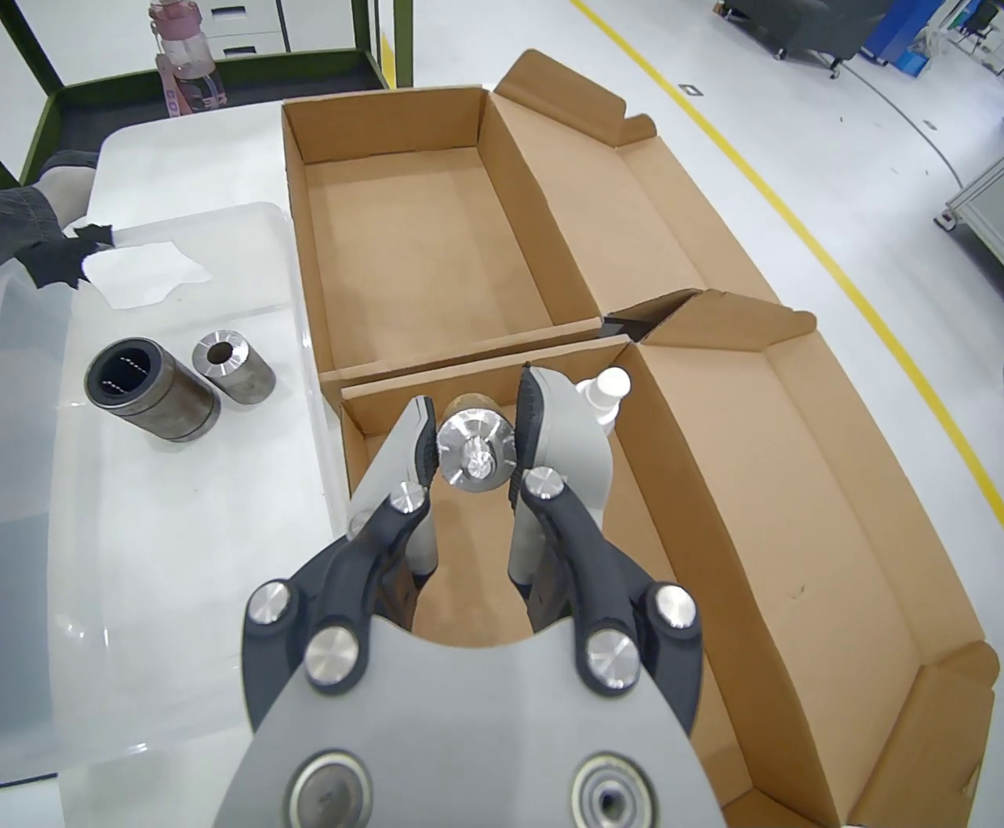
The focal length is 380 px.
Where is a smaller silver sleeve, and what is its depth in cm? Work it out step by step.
Pixel: (232, 366)
Opposite edges: (203, 337), (265, 398)
Apparent span = √((265 - 203)² + (398 - 337)²) = 87 px
Real span ≈ 6.1 cm
Distance = focal length × real span / apparent span = 380 × 6.1 / 87 = 26.6 cm
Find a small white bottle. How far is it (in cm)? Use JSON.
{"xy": [607, 388], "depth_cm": 17.5}
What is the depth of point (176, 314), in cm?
30.3
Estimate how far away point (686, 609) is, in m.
0.068
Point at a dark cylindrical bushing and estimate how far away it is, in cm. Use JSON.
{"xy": [150, 388], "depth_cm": 22.4}
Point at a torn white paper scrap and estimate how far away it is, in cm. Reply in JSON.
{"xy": [141, 275], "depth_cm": 26.2}
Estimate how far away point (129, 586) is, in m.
0.239
